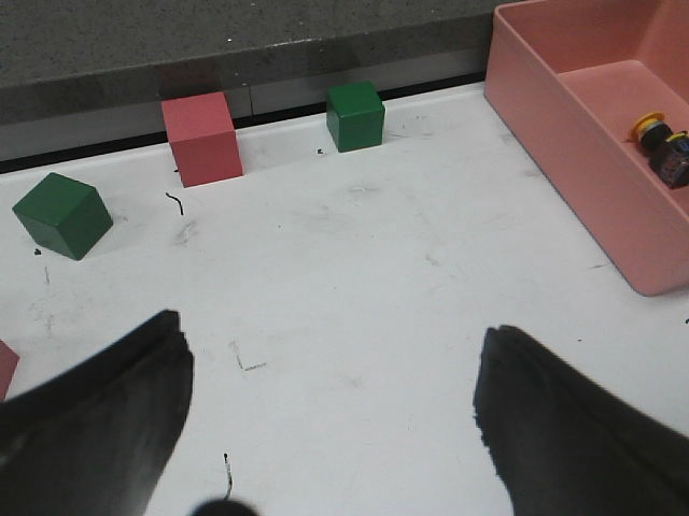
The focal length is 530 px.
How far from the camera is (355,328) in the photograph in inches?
16.63

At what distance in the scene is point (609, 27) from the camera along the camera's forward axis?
0.607 meters

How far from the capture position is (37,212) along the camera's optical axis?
0.430 meters

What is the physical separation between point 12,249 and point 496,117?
1.620 feet

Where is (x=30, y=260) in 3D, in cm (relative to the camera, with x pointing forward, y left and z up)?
(45.8, 27.0, -2.3)

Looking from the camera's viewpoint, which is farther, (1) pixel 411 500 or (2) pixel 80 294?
(2) pixel 80 294

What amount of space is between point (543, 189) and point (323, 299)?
247mm

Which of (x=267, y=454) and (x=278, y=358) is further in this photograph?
(x=278, y=358)

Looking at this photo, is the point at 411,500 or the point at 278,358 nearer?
the point at 411,500

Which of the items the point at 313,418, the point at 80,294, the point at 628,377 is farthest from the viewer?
the point at 80,294

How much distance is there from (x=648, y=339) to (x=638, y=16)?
0.395 meters

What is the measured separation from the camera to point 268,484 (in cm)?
34.9

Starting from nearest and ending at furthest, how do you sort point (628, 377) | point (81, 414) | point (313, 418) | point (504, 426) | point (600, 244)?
point (81, 414) < point (504, 426) < point (313, 418) < point (628, 377) < point (600, 244)

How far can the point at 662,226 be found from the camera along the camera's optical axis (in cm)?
39.8

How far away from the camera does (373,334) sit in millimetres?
419

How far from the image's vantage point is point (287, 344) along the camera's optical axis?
0.412 metres

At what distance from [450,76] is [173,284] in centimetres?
38.5

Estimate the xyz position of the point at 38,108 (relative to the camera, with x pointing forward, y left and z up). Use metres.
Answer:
(0.481, 0.277, 0.114)

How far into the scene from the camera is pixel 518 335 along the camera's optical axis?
10.1cm

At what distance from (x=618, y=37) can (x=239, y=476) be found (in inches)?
24.21

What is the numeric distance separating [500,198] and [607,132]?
11.6cm

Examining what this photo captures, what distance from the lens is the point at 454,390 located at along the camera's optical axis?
1.285 ft

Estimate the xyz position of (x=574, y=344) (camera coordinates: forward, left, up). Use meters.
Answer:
(0.418, -0.180, -0.087)
